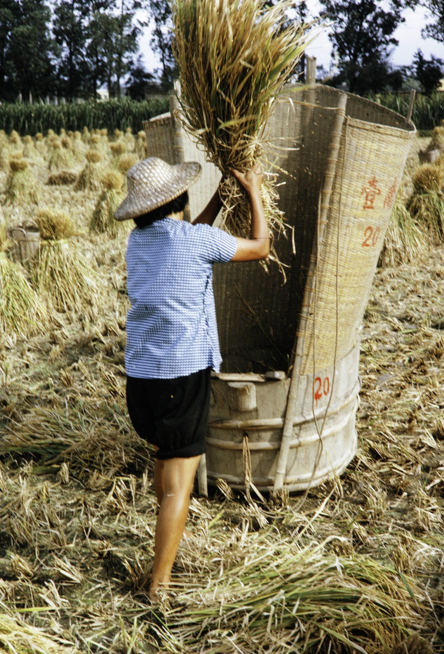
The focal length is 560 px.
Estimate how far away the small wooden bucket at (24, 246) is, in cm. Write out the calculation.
Edges: (22, 227), (22, 262)
Physical size ≈ 30.9 cm
Size in the image = 262 - 227 = 35 px
Depth = focal length * physical size / size in the image = 560 * 30.9 / 35 = 494.4 cm
